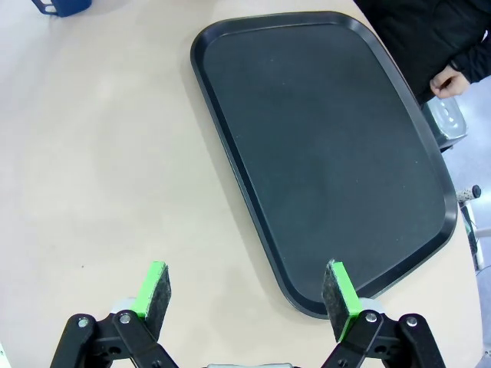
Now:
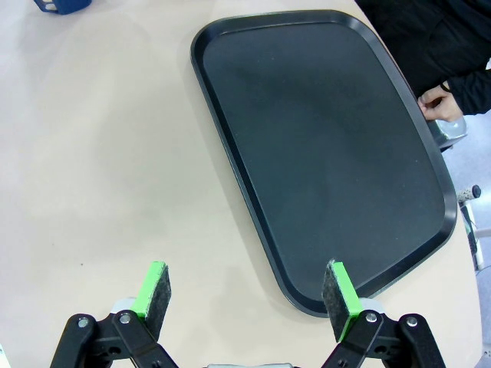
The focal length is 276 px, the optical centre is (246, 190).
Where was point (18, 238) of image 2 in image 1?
[18, 238]
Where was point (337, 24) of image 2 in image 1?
[337, 26]
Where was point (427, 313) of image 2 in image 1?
[427, 313]
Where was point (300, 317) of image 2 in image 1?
[300, 317]
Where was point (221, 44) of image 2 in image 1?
[221, 45]
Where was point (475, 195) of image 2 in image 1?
[475, 195]
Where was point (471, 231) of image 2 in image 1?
[471, 231]
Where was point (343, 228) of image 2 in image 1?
[343, 228]
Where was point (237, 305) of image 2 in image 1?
[237, 306]
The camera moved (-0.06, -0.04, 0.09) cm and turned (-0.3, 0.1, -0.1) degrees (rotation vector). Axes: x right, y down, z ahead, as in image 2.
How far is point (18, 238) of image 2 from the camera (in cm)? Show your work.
In image 1: (18, 238)
Lens distortion: too large to triangulate
Depth ~ 20.9 cm
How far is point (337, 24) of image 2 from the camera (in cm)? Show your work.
In image 1: (337, 26)
Lens distortion: too large to triangulate
Depth ~ 32.7 cm
